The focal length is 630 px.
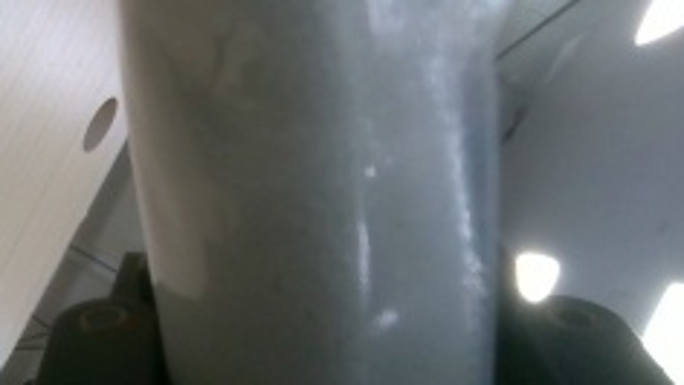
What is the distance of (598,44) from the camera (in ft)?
10.552

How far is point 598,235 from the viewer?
8.814ft

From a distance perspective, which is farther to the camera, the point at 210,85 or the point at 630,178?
the point at 630,178

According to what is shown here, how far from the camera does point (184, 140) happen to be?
6.2cm

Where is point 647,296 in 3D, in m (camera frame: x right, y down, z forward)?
(1.053, 0.363, 2.402)

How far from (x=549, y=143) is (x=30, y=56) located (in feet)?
10.195

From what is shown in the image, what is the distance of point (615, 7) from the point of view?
127.98 inches

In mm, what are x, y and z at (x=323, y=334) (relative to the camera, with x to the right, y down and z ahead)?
(-2, 14, 64)

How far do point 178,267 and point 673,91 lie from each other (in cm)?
295.8

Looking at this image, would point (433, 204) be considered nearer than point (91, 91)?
Yes

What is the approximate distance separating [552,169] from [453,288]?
126.13 inches

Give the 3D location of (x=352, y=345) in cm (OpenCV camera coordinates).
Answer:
(0.1, 1.5, 6.5)

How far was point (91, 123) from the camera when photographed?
46.5 centimetres

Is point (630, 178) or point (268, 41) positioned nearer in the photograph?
point (268, 41)

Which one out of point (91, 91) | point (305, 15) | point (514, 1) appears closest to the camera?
point (305, 15)

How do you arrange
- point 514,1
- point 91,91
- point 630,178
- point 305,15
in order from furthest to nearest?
point 514,1 → point 630,178 → point 91,91 → point 305,15

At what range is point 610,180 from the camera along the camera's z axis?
9.119ft

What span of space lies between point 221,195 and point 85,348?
0.082ft

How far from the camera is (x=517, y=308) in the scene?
0.079 metres

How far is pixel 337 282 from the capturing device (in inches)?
2.49

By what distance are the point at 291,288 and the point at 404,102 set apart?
0.84 inches

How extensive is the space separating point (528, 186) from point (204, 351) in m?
3.271

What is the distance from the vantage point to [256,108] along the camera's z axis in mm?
59
